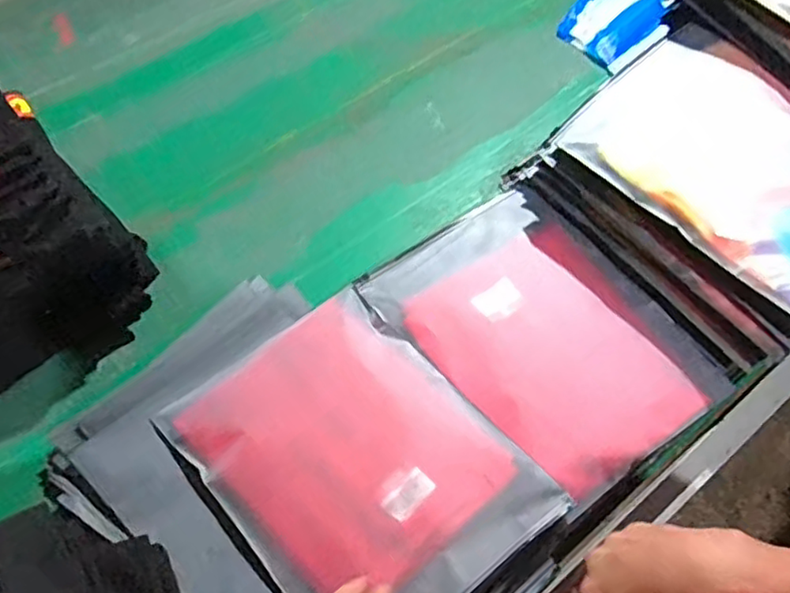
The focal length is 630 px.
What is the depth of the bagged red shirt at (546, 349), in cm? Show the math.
Edges: (438, 236), (660, 448)
True size ~ 33.0 cm
Apparent size = sqrt((660 - 438)**2 + (448 - 236)**2) = 307 px
Depth = focal length * true size / apparent size = 630 * 33.0 / 307 = 67.7 cm
